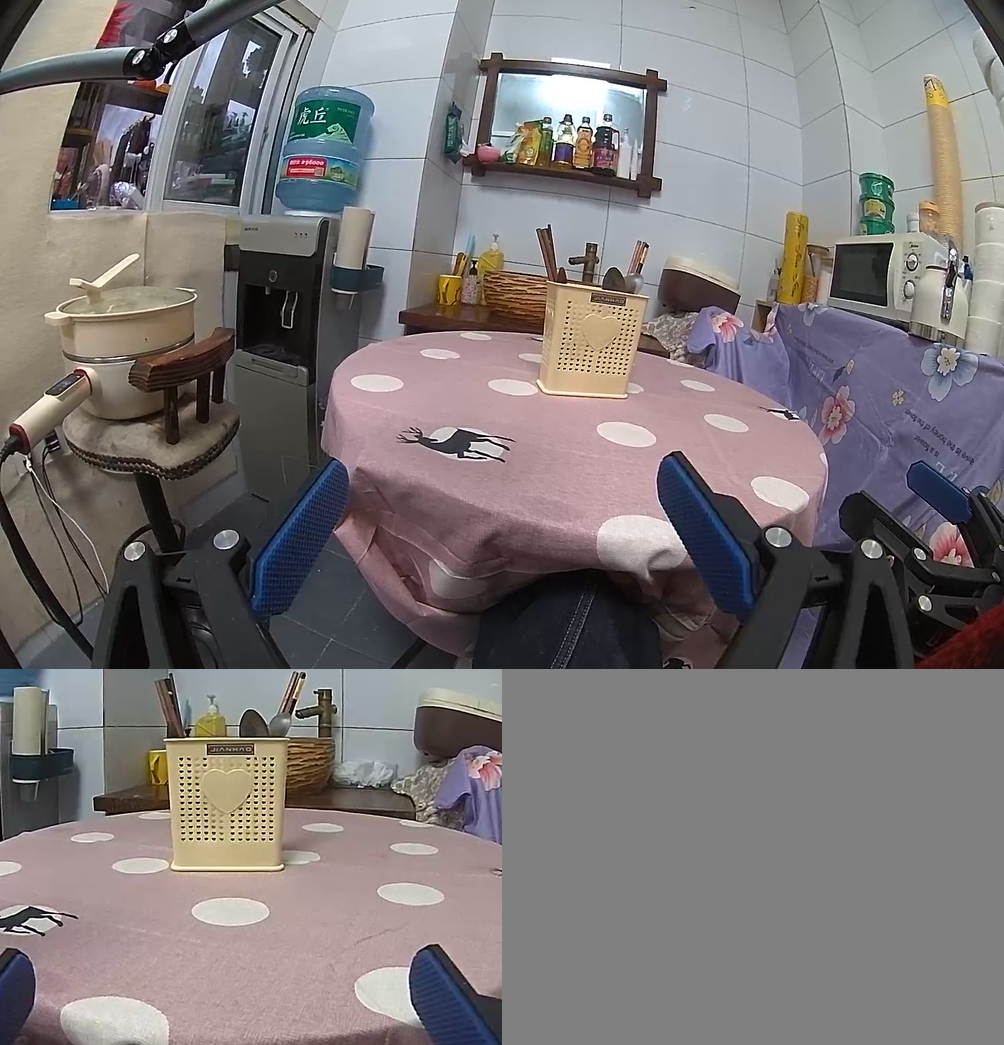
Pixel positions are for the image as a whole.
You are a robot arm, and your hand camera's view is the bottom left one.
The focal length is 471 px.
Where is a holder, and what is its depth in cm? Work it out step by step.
Position in the image: (228, 804)
Edge pixels: (170, 804), (284, 804)
Apparent size = 284 - 170 = 114 px
Real size ≈ 12.9 cm
Distance from the camera = focal length · real size / apparent size = 471 · 12.9 / 114 = 53.3 cm
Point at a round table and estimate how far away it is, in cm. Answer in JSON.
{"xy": [296, 934], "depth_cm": 36.7}
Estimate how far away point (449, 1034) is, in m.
0.090
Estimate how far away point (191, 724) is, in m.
1.542
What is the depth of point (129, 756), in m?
1.356
